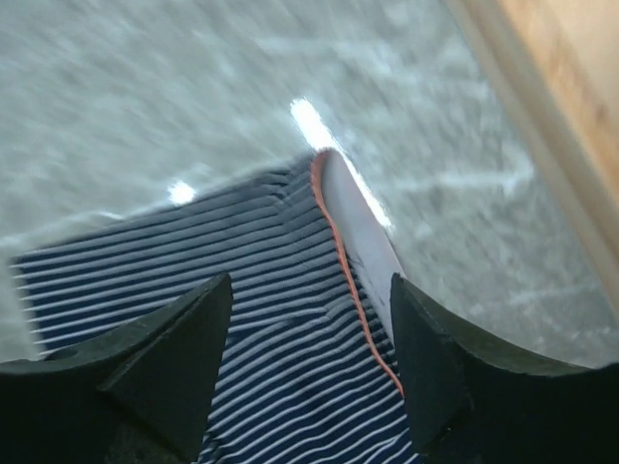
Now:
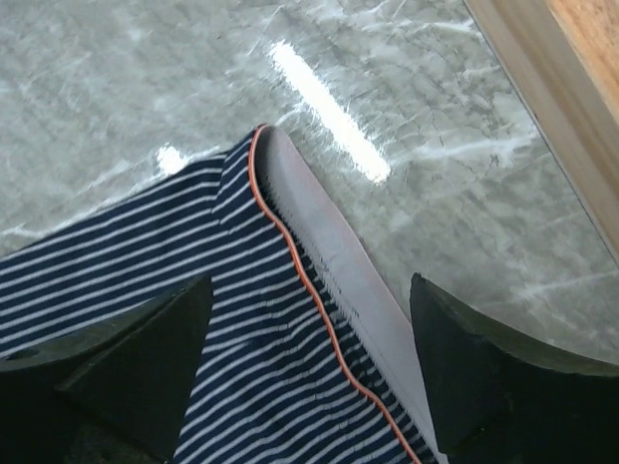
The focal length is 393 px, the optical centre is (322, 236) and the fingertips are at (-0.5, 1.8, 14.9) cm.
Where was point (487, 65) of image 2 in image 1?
[497, 117]
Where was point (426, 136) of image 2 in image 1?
[448, 166]
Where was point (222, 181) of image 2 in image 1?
[285, 185]
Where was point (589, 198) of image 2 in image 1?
[574, 224]
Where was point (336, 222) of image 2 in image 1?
[373, 227]
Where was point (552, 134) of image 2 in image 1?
[545, 171]
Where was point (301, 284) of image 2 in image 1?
[340, 272]
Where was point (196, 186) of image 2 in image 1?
[262, 187]
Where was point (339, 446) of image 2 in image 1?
[359, 417]
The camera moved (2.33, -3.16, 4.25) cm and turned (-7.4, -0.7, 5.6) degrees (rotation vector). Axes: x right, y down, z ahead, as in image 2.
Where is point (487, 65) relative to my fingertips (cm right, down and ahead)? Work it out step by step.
Match in image 1: (497, 117)
Lens distortion: small
Without the rotation = (497, 117) rotated by (7.4, 0.7, -5.6) degrees = (496, 40)
Disparity in y = 40 - 65 = -25 px
Pixels from centre = 40 - 236 = -196 px
Depth = (focal length * move down - pixels from centre * move ahead) / disparity = (393 * (-3.16) - (-196) * 4.25) / (-25) = (-1241.88 - (-833)) / (-25) = -408.88 / (-25) = 16.4 cm
Right of the camera = (x - centre x) * depth / focal length = (487 - 322) * 16.4 / 393 = 6.9 cm
Down from the camera = (y - centre y) * depth / focal length = (65 - 236) * 16.4 / 393 = -7.1 cm
Offset = (right, down, depth) - fingertips = (6.9, -7.1, 16.4) - (-0.5, 1.8, 14.9) = (7.4, -8.9, 1.5) cm
Between the fingers? no
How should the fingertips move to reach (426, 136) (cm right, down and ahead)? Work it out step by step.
Match in image 1: (448, 166)
Lens distortion: small
Without the rotation = (448, 166) rotated by (7.4, 0.7, -5.6) degrees = (447, 99)
Disparity in y = 99 - 136 = -37 px
Pixels from centre = 99 - 236 = -137 px
Depth = (focal length * move down - pixels from centre * move ahead) / disparity = (393 * (-3.16) - (-137) * 4.25) / (-37) = (-1241.88 - (-582.25)) / (-37) = -659.63 / (-37) = 17.8 cm
Right of the camera = (x - centre x) * depth / focal length = (426 - 322) * 17.8 / 393 = 4.7 cm
Down from the camera = (y - centre y) * depth / focal length = (136 - 236) * 17.8 / 393 = -4.5 cm
Offset = (right, down, depth) - fingertips = (4.7, -4.5, 17.8) - (-0.5, 1.8, 14.9) = (5.2, -6.3, 2.9) cm
Between the fingers? no
